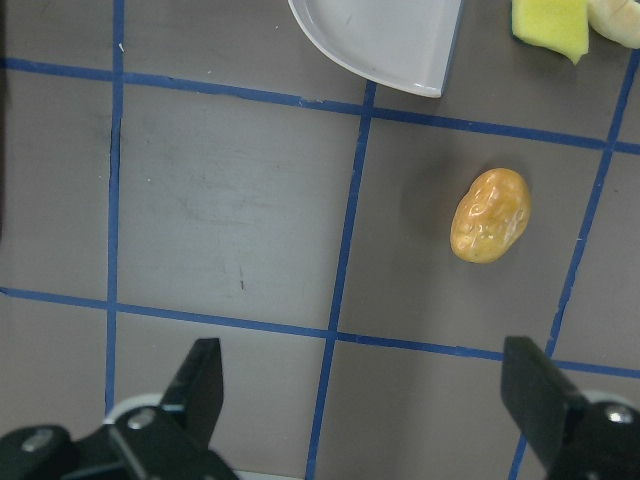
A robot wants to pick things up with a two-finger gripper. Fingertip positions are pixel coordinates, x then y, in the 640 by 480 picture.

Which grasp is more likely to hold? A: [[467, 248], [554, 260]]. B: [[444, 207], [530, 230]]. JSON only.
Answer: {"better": "B", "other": "finger_hits_object"}

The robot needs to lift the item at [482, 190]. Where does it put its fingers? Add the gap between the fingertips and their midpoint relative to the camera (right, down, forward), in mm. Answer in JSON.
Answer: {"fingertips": [[454, 197], [524, 234]], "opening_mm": 79, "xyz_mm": [154, -21, 446]}

